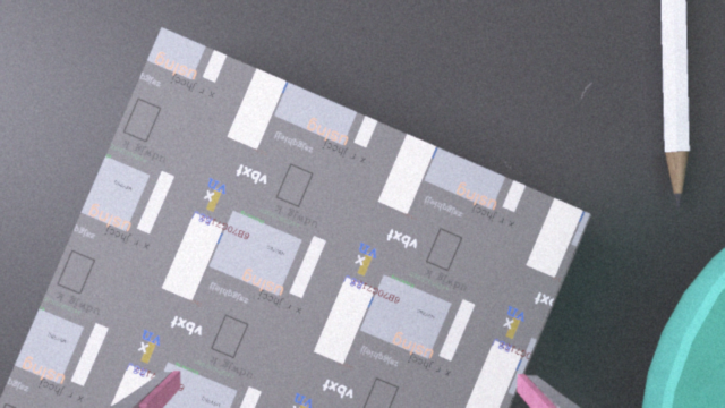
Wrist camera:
Looking at this photo, what's the depth of pixel <433, 30> in centimetres?
23.0
Let me know the depth of the pencil located at <675, 92>. Answer in centimetres.
22.4
depth check: pixel <527, 58> beyond pixel <354, 341>? (yes/no)
Yes
how far between the pencil located at <675, 92> and pixel <433, 30>
Answer in centimetres.
9.5
Give the depth of pixel <150, 122> relative to the camera. Answer in centimetres.
19.7
Which is at a greater distance from the camera, pixel <312, 71> or pixel <161, 357>?
pixel <312, 71>
